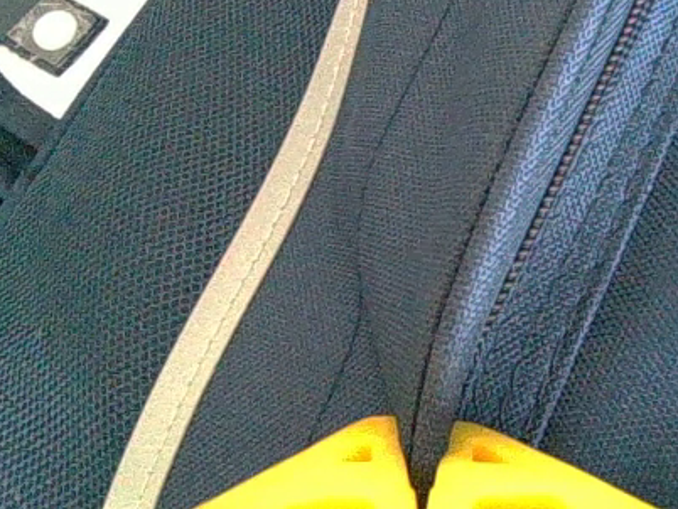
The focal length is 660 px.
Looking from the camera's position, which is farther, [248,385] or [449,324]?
[248,385]

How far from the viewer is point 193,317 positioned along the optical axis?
0.126 metres

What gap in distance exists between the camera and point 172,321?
0.417 feet

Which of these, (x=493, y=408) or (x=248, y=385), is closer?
(x=493, y=408)

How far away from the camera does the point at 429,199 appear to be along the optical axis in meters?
0.094

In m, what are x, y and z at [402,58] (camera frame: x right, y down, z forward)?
(0.011, -0.034, 0.110)

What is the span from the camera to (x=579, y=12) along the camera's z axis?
0.081 metres

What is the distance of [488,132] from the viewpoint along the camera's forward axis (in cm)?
8.7

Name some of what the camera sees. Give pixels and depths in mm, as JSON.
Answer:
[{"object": "student bag", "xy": [537, 112], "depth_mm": 81}]

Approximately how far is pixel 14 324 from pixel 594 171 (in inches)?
4.76

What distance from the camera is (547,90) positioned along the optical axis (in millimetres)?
81

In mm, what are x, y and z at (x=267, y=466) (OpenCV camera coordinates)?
(-12, 36, 117)

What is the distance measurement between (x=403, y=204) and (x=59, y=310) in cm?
8.0

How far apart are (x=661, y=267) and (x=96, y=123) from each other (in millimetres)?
122

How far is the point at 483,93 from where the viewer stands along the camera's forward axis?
0.090m

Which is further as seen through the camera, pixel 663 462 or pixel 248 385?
pixel 248 385

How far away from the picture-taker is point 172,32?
150mm

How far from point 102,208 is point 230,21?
0.049 metres
